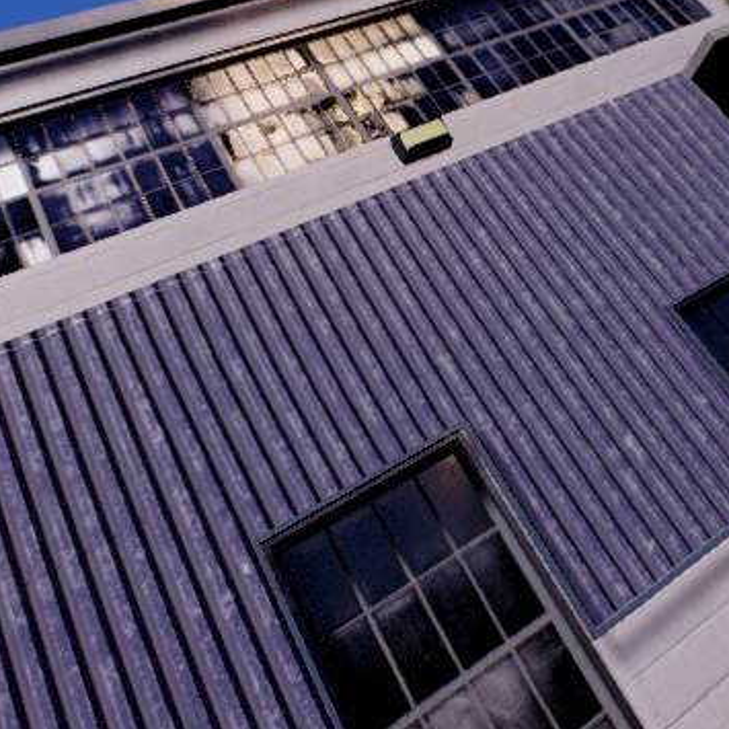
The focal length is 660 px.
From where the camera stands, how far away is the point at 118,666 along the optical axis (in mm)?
4033

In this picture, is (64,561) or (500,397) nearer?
(64,561)

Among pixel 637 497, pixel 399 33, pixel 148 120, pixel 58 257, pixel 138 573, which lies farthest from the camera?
pixel 399 33

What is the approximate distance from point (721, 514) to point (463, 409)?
1903 millimetres

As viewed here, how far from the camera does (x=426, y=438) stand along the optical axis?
15.0 feet

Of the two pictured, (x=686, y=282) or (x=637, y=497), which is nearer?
(x=637, y=497)

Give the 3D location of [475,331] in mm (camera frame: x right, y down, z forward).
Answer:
(843, -263, 4891)

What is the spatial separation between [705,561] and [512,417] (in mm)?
1545

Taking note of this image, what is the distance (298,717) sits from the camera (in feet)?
13.1

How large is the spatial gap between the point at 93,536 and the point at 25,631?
552mm

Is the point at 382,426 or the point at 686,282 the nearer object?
the point at 382,426

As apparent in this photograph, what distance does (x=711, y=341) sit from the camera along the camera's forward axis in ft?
16.9

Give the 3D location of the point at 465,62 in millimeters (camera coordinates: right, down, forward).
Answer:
(999, -3001, 6115)

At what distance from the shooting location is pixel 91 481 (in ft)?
14.3

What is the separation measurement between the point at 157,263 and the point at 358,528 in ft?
7.84

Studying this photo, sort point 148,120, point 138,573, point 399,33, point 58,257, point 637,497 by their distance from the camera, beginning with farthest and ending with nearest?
point 399,33, point 148,120, point 58,257, point 637,497, point 138,573

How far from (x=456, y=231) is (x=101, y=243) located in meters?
2.71

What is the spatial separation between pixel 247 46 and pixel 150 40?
33.1 inches

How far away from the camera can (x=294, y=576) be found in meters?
4.38

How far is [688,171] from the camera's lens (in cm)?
560

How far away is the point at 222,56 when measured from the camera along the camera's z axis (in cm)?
581

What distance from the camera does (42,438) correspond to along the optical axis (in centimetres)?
445

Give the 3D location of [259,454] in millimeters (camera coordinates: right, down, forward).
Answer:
(-664, 558, 4486)
